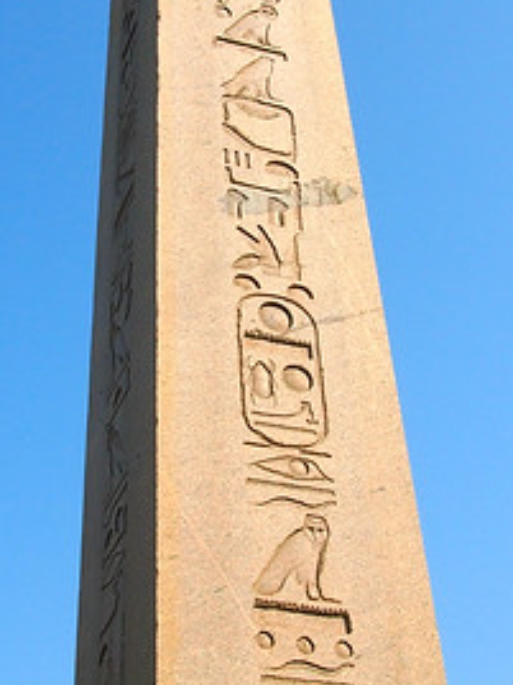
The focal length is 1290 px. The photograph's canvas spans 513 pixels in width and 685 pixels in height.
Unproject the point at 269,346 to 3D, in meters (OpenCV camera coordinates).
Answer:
(0.05, 0.02, 5.62)

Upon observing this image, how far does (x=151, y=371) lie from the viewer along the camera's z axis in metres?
5.37

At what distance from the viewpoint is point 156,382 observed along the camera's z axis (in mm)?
5290

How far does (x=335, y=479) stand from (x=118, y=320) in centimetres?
149

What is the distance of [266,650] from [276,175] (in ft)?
7.88

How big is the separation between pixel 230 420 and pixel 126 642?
38.6 inches

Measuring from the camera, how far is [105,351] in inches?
255

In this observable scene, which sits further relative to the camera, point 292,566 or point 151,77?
point 151,77

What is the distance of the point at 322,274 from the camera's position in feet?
19.5

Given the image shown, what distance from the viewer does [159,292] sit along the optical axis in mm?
5548

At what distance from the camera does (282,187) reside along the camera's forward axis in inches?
242

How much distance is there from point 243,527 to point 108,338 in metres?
1.73

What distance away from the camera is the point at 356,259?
6.11 metres

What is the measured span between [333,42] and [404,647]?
11.2ft

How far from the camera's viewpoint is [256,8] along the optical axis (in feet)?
22.2

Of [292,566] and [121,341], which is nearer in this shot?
[292,566]

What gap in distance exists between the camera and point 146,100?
6.38m

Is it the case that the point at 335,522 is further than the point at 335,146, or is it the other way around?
the point at 335,146

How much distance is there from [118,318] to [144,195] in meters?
0.61

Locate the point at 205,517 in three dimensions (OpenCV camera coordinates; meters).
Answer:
(-0.20, 0.68, 5.00)

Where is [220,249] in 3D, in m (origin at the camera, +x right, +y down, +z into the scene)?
(-0.16, -0.42, 5.78)
